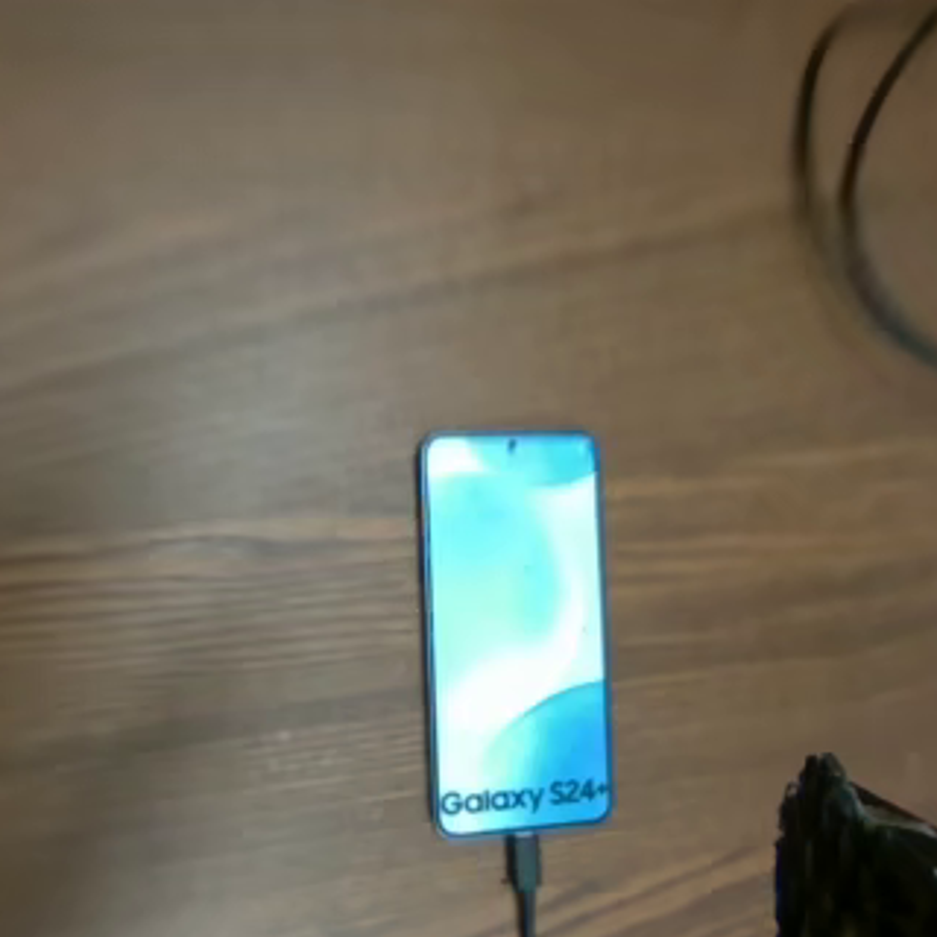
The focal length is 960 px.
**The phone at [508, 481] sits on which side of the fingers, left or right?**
It's right for the phone at [508, 481].

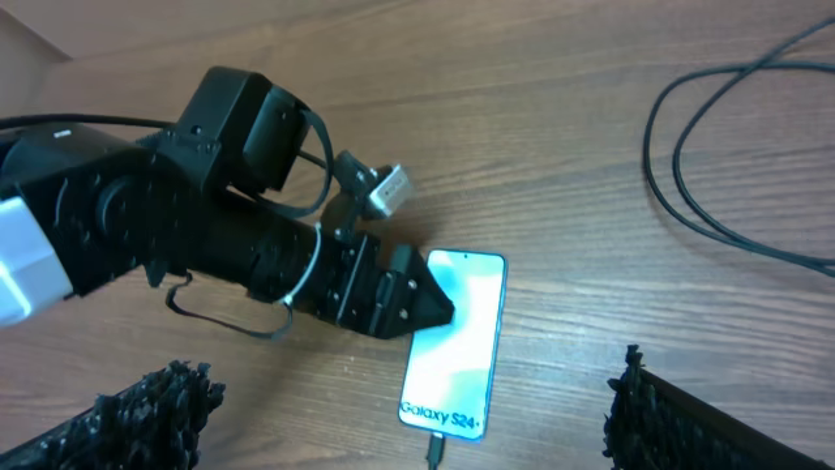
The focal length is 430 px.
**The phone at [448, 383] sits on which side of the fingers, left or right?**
It's right for the phone at [448, 383].

